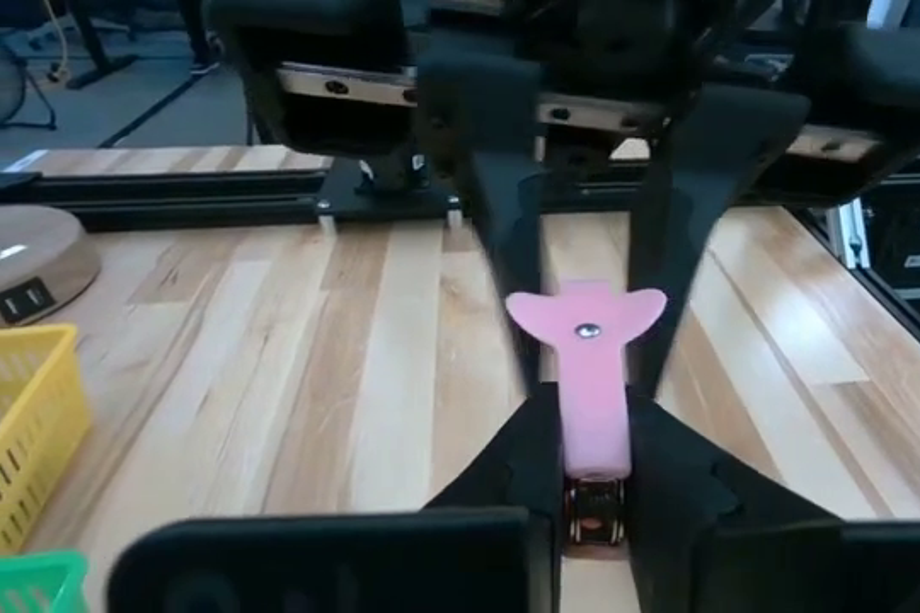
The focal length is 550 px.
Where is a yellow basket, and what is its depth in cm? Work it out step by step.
Location: (41, 409)
Opposite edges: (42, 326), (42, 509)
Apparent span = 509 - 326 = 183 px
Actual span ≈ 8.7 cm
Distance from the camera = focal length · actual span / apparent span = 550 · 8.7 / 183 = 26.1 cm
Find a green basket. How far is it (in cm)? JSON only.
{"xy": [38, 579], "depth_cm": 17.9}
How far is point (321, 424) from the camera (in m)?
0.300
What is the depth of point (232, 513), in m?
0.257
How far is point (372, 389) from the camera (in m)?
0.322
